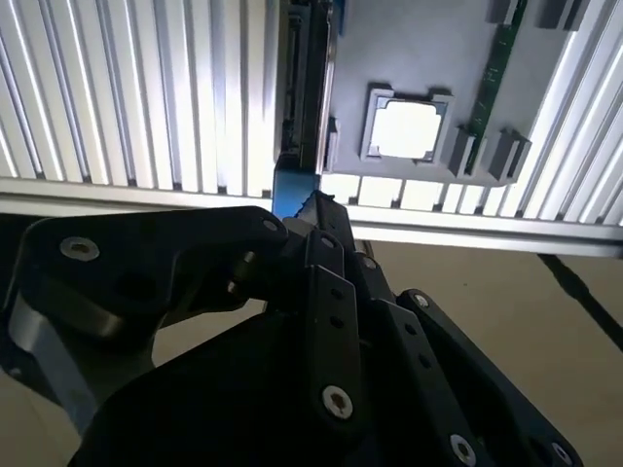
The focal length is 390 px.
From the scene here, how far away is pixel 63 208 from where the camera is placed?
36.1cm

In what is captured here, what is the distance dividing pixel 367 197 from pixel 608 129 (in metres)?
0.204

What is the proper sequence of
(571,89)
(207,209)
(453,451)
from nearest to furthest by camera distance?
(453,451) → (207,209) → (571,89)

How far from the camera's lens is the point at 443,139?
1.008 feet

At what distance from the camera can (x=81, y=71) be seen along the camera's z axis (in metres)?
0.295

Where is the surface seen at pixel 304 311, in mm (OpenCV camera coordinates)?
(-1, 18, 86)

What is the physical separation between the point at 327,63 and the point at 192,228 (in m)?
0.089

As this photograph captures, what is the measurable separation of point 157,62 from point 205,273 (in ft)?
0.831

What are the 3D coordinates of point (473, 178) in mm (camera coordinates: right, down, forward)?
(138, -45, 324)

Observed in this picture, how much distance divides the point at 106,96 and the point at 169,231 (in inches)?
10.78

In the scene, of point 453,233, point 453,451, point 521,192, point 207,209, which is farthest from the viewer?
point 453,233

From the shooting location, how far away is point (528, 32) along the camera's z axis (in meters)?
0.266

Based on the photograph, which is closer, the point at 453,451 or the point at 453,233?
the point at 453,451

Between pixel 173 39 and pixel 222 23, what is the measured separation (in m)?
0.039

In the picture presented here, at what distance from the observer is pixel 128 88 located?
0.301 metres

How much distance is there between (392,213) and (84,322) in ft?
1.039

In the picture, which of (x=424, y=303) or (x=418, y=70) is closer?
(x=424, y=303)

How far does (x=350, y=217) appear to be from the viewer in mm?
362

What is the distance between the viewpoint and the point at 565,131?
12.38 inches

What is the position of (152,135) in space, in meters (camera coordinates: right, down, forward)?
(-0.133, -0.081, 0.324)

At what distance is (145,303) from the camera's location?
0.229ft

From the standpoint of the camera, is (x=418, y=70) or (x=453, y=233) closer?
(x=418, y=70)

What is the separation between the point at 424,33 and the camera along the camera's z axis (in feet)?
0.885
